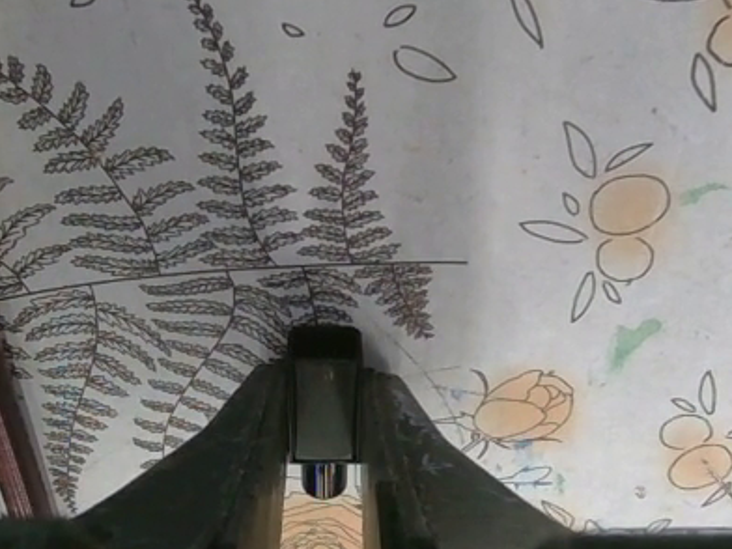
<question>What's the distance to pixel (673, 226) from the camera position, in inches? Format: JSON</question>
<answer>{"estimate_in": 5.3}</answer>
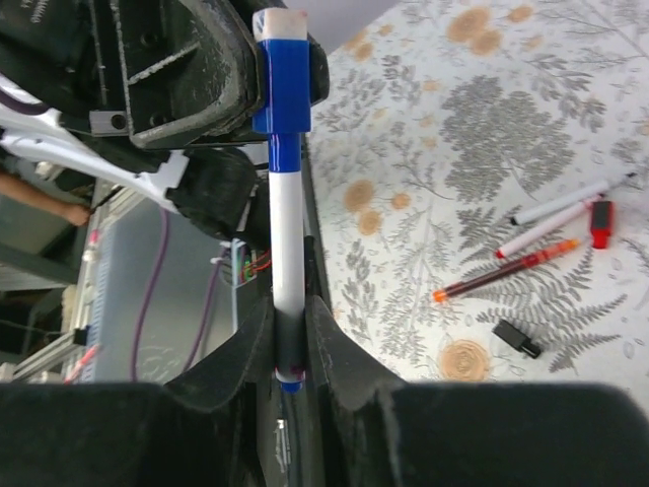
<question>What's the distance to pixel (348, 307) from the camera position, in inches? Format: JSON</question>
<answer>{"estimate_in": 17.4}</answer>
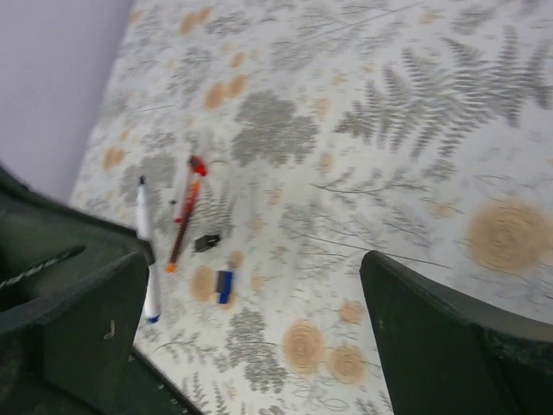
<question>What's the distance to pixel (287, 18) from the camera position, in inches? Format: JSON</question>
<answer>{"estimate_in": 16.7}</answer>
